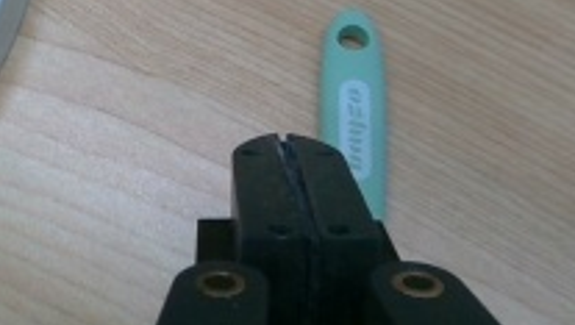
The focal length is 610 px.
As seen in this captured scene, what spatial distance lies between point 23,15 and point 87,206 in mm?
57

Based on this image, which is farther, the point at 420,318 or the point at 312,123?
the point at 312,123

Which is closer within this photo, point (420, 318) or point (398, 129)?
point (420, 318)

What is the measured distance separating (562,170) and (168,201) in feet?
0.299

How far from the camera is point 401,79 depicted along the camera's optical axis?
0.152m

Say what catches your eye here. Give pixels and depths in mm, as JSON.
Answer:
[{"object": "green handle", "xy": [356, 109], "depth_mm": 142}]

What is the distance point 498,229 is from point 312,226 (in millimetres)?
74

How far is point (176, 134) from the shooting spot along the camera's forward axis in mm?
145

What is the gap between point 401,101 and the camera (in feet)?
0.491

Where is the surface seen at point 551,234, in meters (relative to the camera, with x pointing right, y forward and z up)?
(0.058, 0.140, -0.016)

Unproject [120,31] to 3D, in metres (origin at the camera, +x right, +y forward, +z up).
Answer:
(-0.044, 0.154, 0.034)

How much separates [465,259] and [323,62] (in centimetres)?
5.6

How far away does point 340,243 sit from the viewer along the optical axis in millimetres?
77

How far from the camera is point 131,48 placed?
15.2cm

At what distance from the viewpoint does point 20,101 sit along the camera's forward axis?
0.481ft

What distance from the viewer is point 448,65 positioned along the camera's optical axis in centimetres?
15.3

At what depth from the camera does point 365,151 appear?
13.9 centimetres
